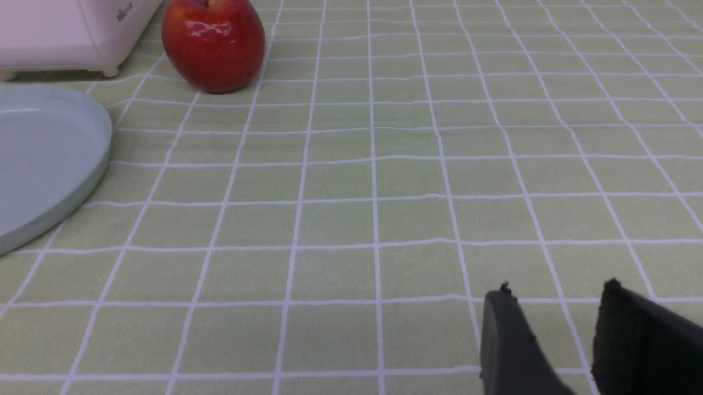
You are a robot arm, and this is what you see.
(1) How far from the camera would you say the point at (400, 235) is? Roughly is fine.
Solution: 29 cm
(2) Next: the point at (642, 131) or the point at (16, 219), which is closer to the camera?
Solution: the point at (16, 219)
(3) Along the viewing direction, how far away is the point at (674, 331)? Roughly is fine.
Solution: 9 cm
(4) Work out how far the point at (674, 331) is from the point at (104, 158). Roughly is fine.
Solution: 33 cm
